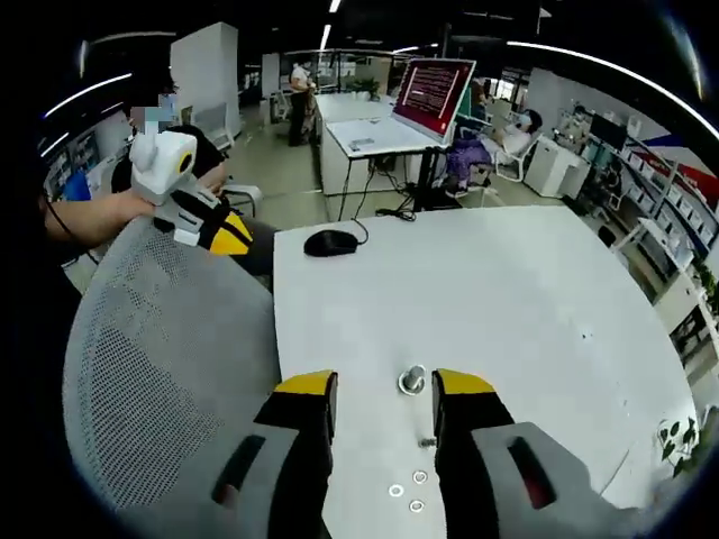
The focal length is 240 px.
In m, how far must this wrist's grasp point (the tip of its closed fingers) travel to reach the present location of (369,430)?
0.214

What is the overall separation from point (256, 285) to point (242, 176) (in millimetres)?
2985

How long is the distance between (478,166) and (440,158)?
0.380 metres

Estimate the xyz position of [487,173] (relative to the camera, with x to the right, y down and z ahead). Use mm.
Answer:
(1144, -968, 2104)

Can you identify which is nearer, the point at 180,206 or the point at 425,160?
the point at 180,206

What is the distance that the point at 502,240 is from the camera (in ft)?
1.882

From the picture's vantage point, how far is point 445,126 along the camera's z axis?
50.4 centimetres

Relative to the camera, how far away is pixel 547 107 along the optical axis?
128.75 inches

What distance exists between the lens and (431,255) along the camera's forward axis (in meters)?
0.512

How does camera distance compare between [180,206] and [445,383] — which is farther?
[180,206]

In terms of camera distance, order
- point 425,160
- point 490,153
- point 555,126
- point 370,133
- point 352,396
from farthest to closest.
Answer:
point 555,126, point 490,153, point 425,160, point 370,133, point 352,396

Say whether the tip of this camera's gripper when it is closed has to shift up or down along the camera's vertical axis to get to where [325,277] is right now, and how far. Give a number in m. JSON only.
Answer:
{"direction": "up", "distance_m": 0.036}

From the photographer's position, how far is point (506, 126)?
175.7cm

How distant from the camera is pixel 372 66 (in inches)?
152.24

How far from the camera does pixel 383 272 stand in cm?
46.8

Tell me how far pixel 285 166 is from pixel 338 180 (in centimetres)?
113.1

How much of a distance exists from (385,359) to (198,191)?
35.9cm

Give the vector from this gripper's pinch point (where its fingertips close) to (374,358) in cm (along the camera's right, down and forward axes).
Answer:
(-1.2, 8.3, 21.4)

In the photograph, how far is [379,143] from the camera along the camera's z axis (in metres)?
0.529

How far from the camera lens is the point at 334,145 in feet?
6.404

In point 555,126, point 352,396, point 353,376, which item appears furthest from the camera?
point 555,126

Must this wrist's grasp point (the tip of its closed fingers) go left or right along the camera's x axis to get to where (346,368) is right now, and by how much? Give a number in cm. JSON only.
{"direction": "left", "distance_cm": 5.4}

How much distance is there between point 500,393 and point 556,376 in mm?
138

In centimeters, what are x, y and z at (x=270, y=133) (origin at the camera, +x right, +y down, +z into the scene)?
(-221.1, -283.3, 404.0)

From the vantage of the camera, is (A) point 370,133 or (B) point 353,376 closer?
(B) point 353,376

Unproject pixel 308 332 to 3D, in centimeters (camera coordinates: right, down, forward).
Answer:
(-10.9, 10.6, 36.3)

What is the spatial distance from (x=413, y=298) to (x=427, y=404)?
195mm
